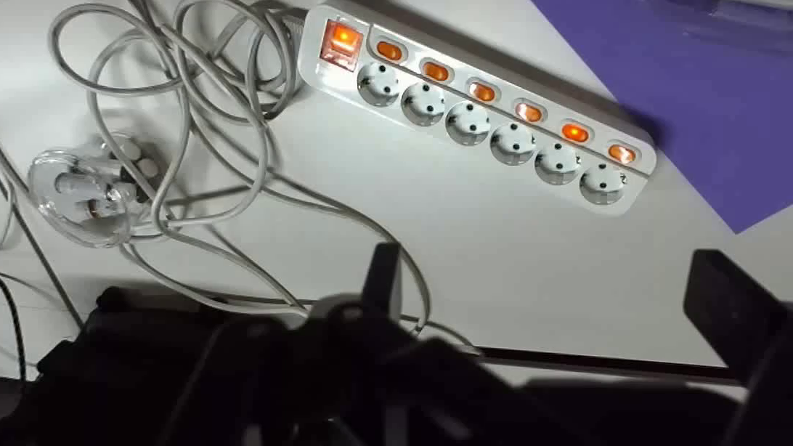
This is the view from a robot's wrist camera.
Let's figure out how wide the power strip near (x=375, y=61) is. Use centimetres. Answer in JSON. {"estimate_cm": 7.6}
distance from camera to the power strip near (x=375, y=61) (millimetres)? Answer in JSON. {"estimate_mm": 449}
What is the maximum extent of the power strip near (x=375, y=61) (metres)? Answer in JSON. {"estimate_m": 0.315}
